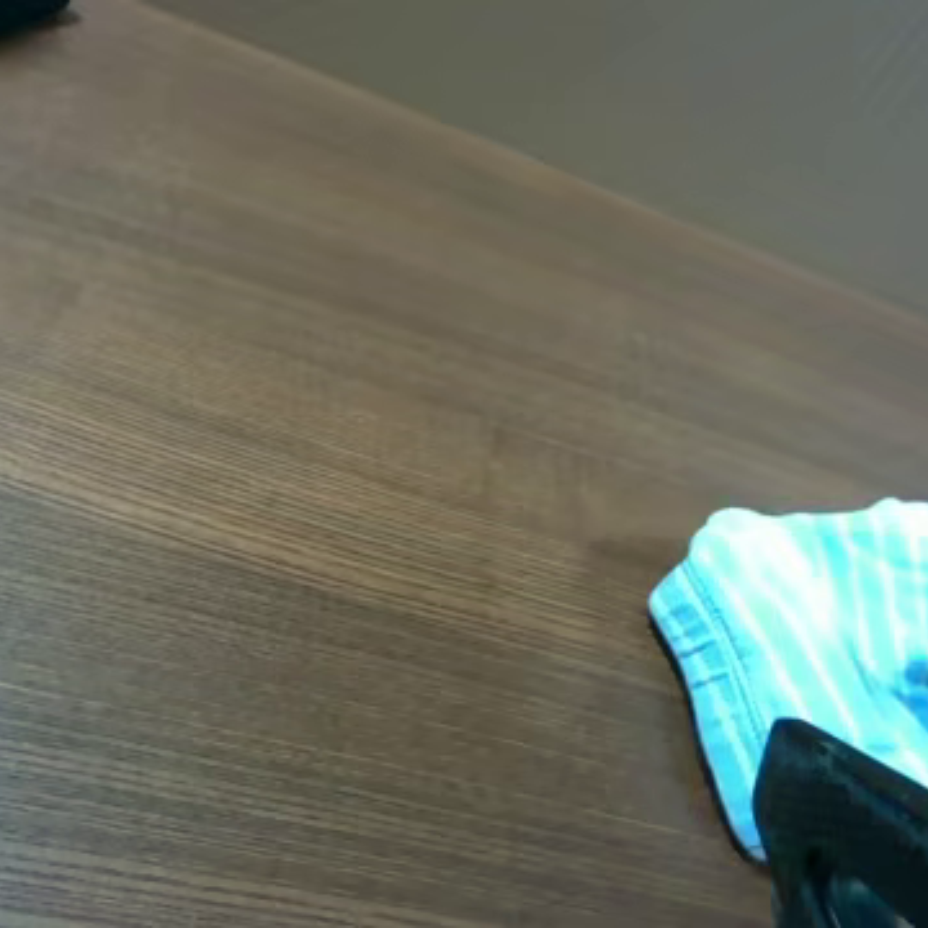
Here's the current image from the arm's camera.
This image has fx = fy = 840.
[INFO] forward TCP travel left to the cloth seen at (836,617) (centimeters): 15
[INFO] the cloth seen at (836,617) offset left or right of the fingertips (centimeters; use signs: + is right): 15
